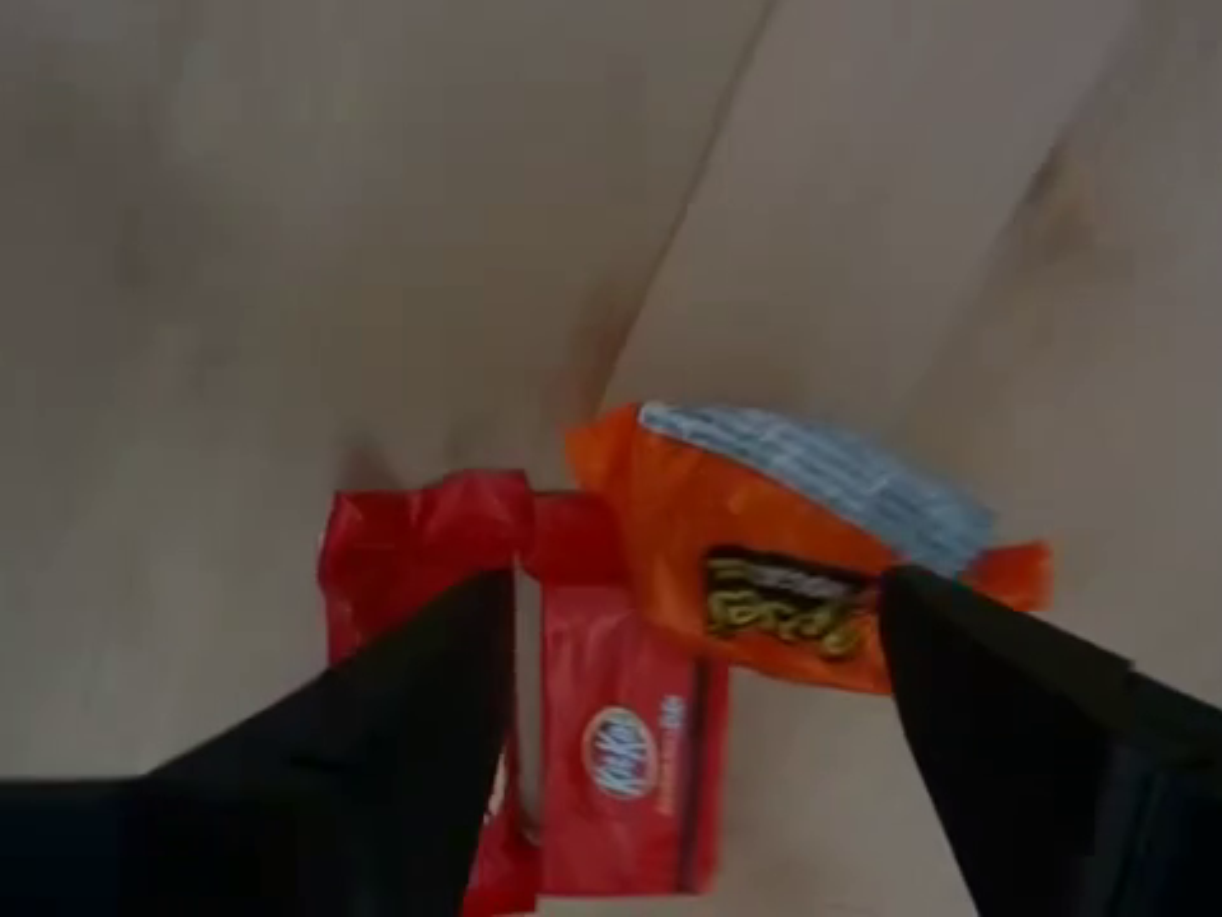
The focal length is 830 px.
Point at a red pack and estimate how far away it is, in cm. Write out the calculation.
Position in the image: (637, 699)
Opposite edges: (542, 698), (726, 688)
Apparent size = √((726 - 542)² + (698 - 688)²) = 184 px
Actual size ≈ 2.6 cm
Depth = focal length · actual size / apparent size = 830 · 2.6 / 184 = 11.7 cm
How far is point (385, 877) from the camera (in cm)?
6.6
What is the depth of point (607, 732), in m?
0.117
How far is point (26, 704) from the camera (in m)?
0.133
